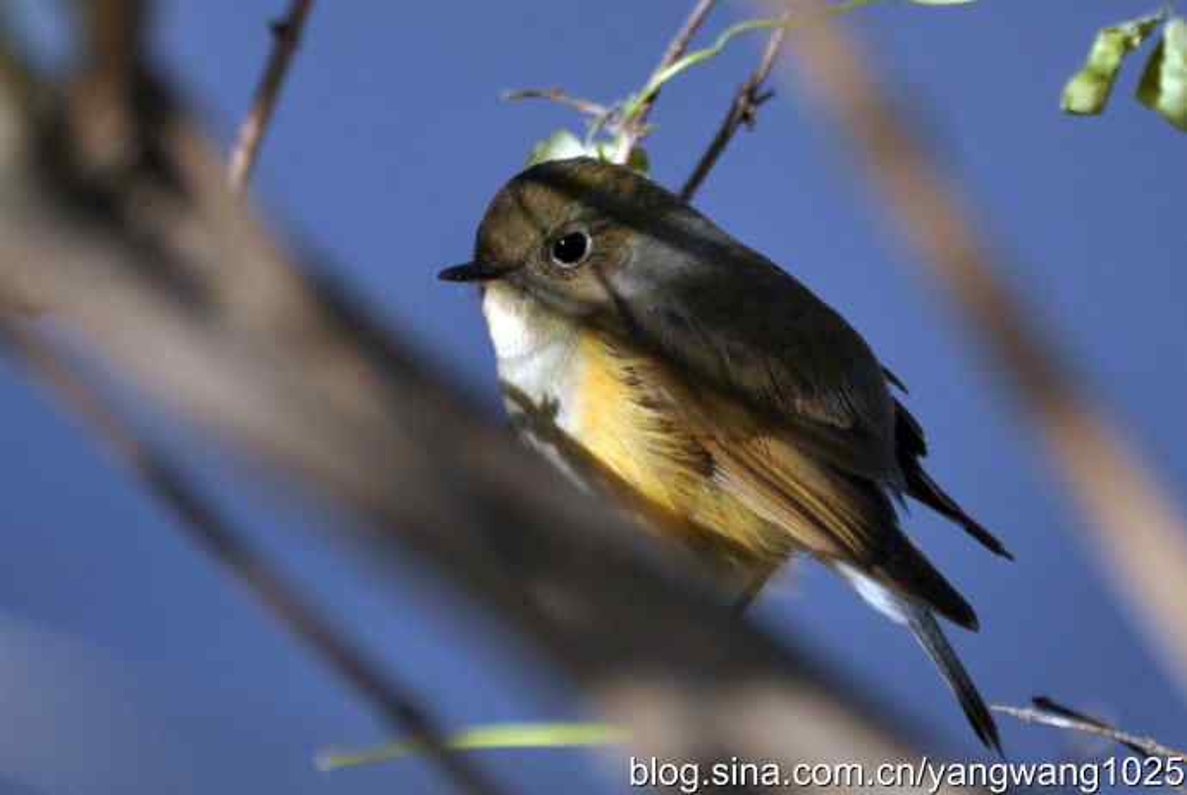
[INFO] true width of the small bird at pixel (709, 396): 2 inches
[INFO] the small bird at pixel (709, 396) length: 5 inches
